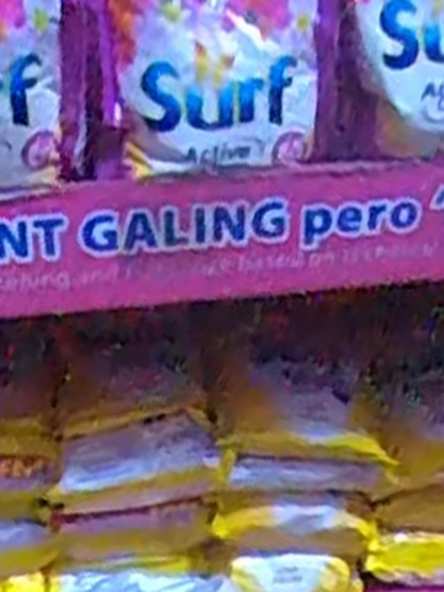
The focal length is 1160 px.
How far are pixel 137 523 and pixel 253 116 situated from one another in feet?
0.769

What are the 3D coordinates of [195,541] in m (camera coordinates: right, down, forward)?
(-0.014, 0.128, 0.594)

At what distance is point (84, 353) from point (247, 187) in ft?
0.466

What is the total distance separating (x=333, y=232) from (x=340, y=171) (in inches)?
0.98

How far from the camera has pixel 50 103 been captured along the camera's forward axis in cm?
42.3

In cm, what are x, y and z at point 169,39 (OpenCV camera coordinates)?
(-1.9, -9.1, 43.1)

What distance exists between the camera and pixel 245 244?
461mm

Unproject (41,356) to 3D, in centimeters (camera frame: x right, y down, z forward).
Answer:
(-8.6, 2.9, 55.2)

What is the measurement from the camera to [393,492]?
1.944 feet

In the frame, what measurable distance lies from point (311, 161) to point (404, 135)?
0.037m

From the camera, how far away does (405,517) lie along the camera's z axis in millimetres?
620

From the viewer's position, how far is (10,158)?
0.424m

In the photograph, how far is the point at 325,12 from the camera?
1.442 ft

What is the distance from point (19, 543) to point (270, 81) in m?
0.270

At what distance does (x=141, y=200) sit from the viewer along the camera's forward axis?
44.8 cm

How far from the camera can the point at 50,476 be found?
54.4 cm

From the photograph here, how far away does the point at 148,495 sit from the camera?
563mm
